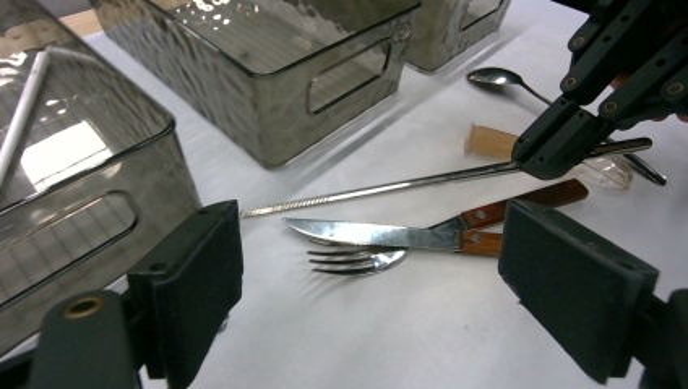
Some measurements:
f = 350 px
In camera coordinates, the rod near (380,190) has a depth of 24 cm.
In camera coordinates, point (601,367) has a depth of 7 cm.
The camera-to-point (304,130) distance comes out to 24 cm.
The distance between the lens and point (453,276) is 21 cm.
